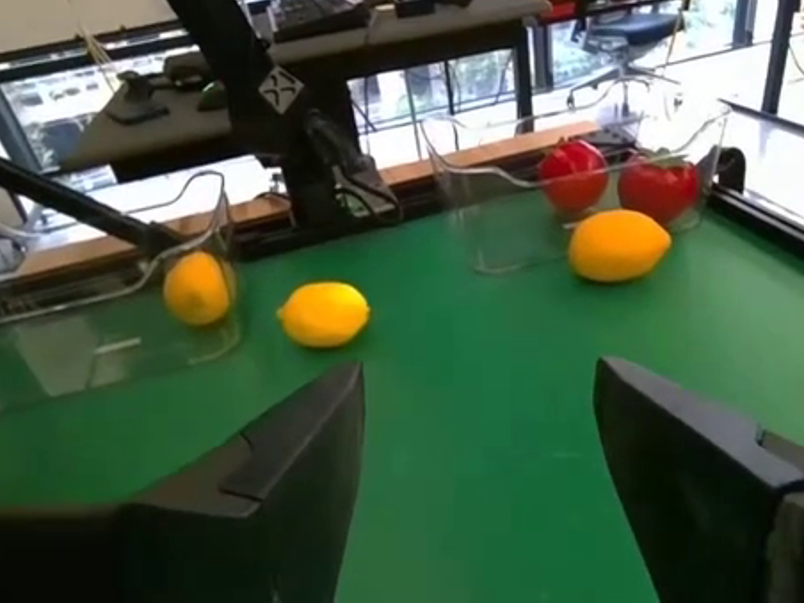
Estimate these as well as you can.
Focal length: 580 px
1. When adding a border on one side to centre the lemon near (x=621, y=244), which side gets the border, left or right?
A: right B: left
A
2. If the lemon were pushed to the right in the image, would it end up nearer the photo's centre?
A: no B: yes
A
